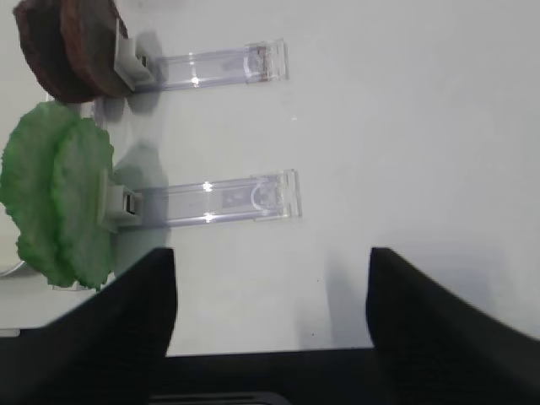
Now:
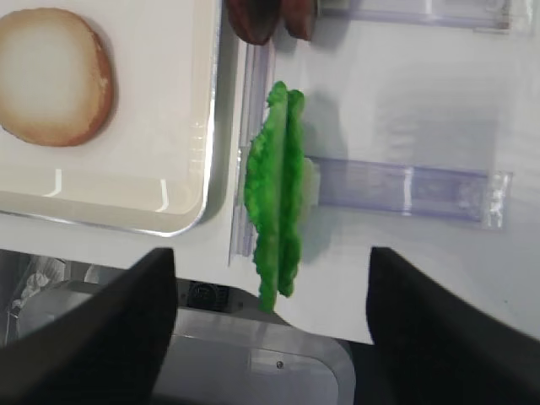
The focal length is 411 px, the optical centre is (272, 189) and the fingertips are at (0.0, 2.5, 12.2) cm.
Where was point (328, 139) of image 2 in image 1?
[151, 175]
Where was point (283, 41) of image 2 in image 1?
[112, 112]
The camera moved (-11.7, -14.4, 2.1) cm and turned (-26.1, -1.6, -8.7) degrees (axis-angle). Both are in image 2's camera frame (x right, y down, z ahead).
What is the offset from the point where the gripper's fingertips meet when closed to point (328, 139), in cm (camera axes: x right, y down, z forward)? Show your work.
Same point in image 1: (151, 175)
Lens distortion: small
With the camera's turn undone = (151, 175) rotated by (26.1, 1.6, 8.7) degrees = (167, -50)
Parallax in y = -50 - 139 = -189 px
Pixels from centre = -50 - 189 = -239 px
Depth = (focal length * move down - pixels from centre * move ahead) / parallax = (411 * (-14.4) - (-239) * 2.1) / (-189) = (-5918.4 - (-501.9)) / (-189) = -5416.5 / (-189) = 28.7 cm
Right of the camera = (x - centre x) * depth / focal length = (328 - 272) * 28.7 / 411 = 3.9 cm
Down from the camera = (y - centre y) * depth / focal length = (139 - 189) * 28.7 / 411 = -3.5 cm
From the fingertips = (right, down, depth) - fingertips = (3.9, -3.5, 28.7) - (0.0, 2.5, 12.2) = (3.9, -6.0, 16.5) cm
Would closing now pinch that exact spot? no
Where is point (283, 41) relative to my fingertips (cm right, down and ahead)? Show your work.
Same point in image 1: (112, 112)
Lens distortion: small
With the camera's turn undone = (112, 112) rotated by (26.1, 1.6, 8.7) degrees = (121, -146)
Parallax in y = -146 - 41 = -187 px
Pixels from centre = -146 - 189 = -335 px
Depth = (focal length * move down - pixels from centre * move ahead) / parallax = (411 * (-14.4) - (-335) * 2.1) / (-187) = (-5918.4 - (-703.5)) / (-187) = -5214.9 / (-187) = 27.9 cm
Right of the camera = (x - centre x) * depth / focal length = (283 - 272) * 27.9 / 411 = 0.7 cm
Down from the camera = (y - centre y) * depth / focal length = (41 - 189) * 27.9 / 411 = -10.0 cm
From the fingertips = (right, down, depth) - fingertips = (0.7, -10.0, 27.9) - (0.0, 2.5, 12.2) = (0.7, -12.5, 15.7) cm
Would closing now pinch that exact spot? no
